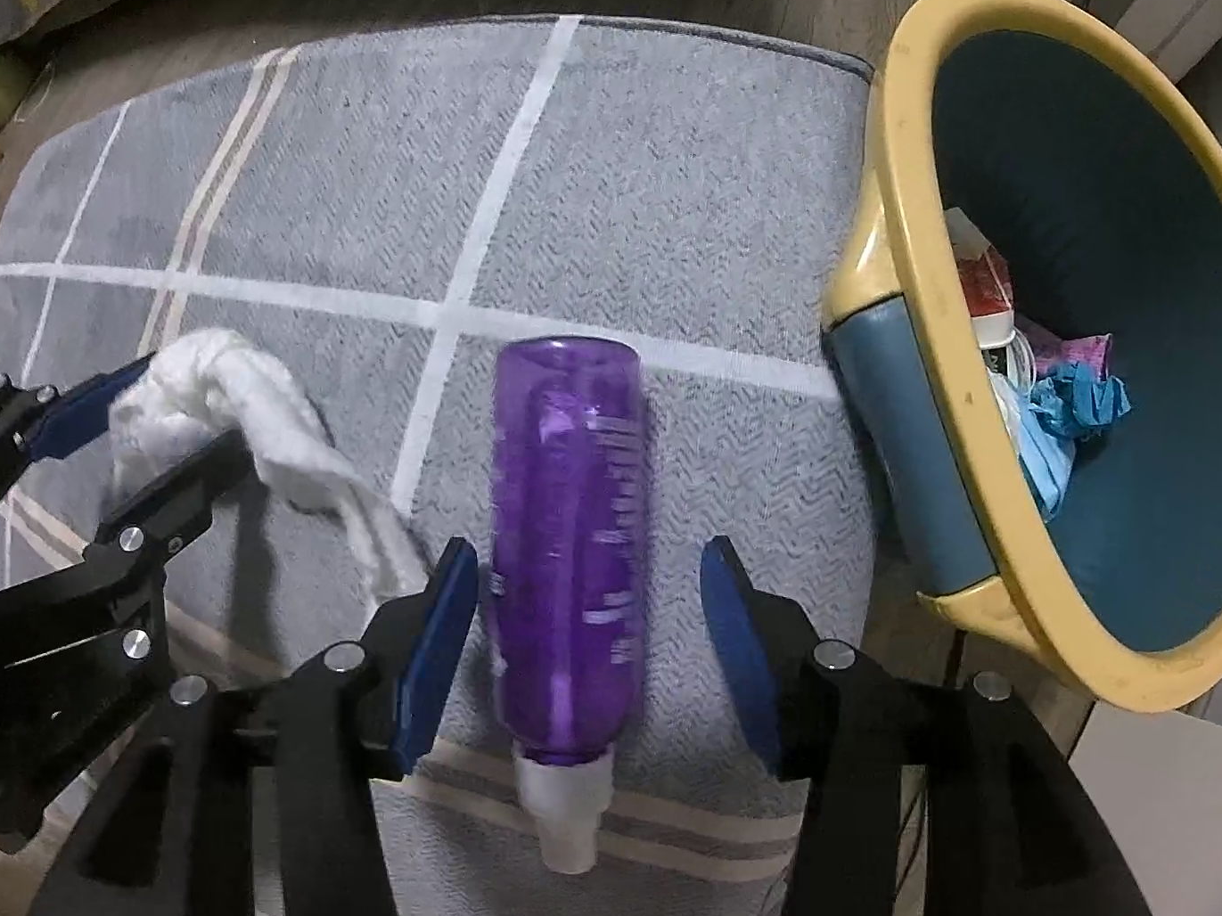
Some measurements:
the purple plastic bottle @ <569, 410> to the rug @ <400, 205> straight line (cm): 9
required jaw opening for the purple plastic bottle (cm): 3
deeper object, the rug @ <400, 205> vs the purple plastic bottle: rug
